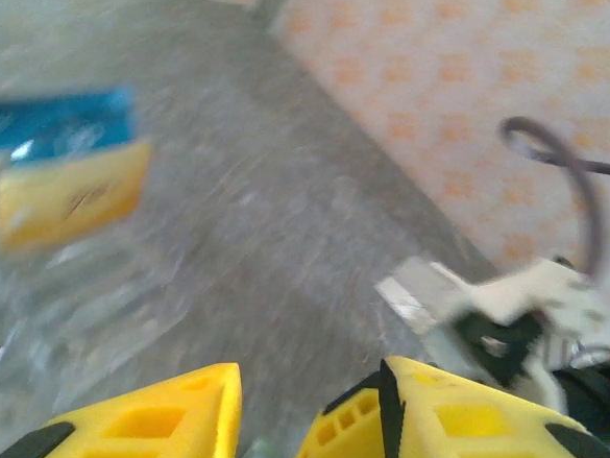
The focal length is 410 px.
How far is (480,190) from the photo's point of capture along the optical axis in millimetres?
674

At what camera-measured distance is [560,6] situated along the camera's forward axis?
21.59 inches

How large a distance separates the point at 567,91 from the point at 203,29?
1.732ft

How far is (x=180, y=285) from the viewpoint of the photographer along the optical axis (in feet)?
1.015

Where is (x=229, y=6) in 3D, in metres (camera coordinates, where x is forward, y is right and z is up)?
(0.709, -0.131, 0.387)

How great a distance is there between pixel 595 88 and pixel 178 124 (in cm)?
54.8

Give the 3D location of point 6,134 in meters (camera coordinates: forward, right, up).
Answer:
(0.183, -0.134, 0.043)

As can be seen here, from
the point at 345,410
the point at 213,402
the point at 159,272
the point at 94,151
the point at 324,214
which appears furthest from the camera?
the point at 324,214

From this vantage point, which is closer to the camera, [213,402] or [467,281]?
[213,402]

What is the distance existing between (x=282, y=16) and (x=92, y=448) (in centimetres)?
84.7

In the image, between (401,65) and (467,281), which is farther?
(401,65)

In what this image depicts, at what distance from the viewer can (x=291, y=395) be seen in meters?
0.305

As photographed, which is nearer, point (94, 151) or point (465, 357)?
point (465, 357)

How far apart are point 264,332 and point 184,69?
0.346 metres

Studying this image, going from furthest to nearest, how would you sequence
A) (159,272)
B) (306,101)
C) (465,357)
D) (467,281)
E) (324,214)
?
(306,101)
(467,281)
(324,214)
(159,272)
(465,357)

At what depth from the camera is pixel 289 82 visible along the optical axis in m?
0.651

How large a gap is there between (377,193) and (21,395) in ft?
1.547

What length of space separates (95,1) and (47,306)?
40.6 centimetres

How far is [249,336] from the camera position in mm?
316

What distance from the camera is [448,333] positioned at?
13.6 centimetres

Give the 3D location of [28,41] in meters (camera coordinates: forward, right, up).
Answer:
(0.378, -0.257, 0.175)

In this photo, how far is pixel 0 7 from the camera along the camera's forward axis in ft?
1.268

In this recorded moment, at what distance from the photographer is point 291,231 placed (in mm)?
424
